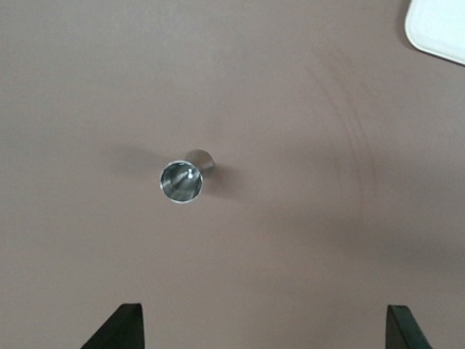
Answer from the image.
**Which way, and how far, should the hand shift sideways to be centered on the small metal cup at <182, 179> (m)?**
left: 0.113 meters

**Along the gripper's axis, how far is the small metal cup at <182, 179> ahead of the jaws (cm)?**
30.8 centimeters

